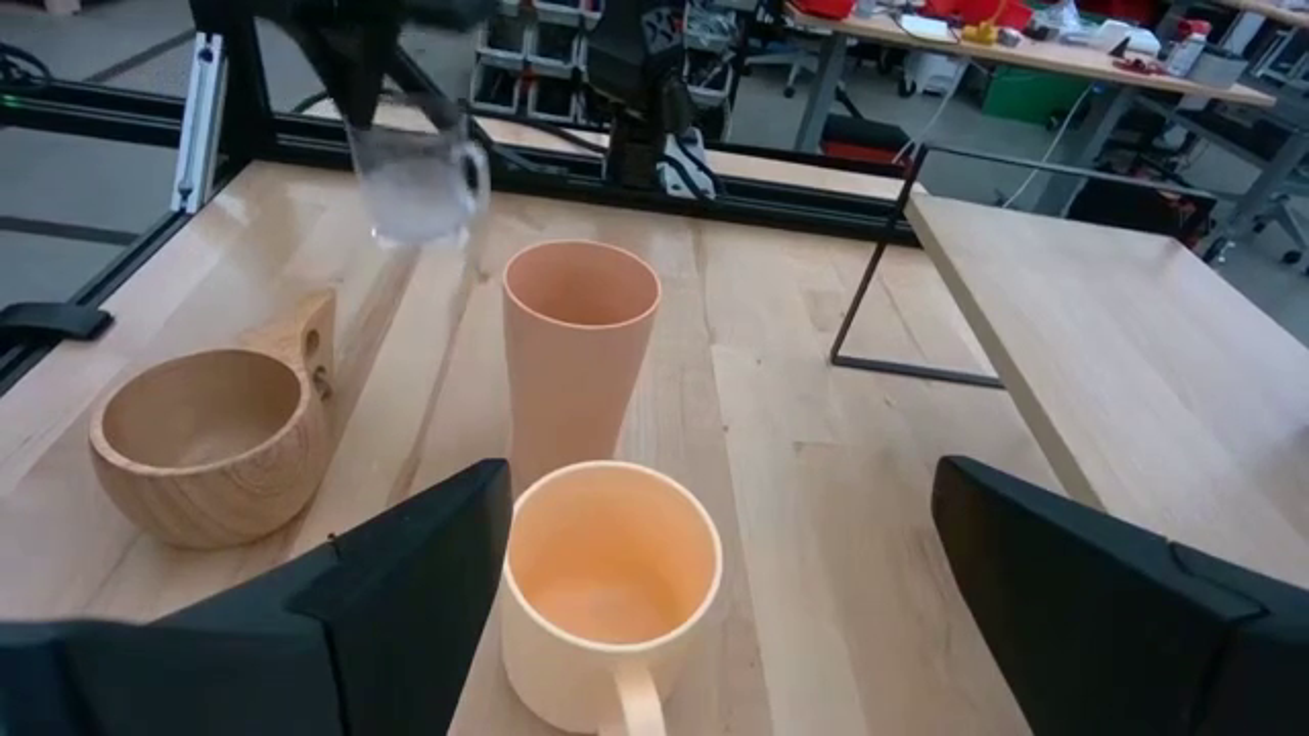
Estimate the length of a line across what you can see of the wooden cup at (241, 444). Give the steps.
Physical span ≈ 9.8 cm
Endpoints: (200, 352), (278, 526)
Span in the image = √((278 - 200)² + (526 - 352)²) = 191 px
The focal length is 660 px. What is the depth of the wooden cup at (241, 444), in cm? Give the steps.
Distance from the camera = focal length × physical span / span in the image = 660 × 9.8 / 191 = 33.9 cm
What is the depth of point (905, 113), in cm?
360.4
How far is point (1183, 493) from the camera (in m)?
0.25
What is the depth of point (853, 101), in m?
3.61
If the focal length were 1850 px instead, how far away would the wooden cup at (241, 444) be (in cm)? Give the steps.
Distance from the camera = focal length × physical span / span in the image = 1850 × 9.8 / 191 = 94.9 cm
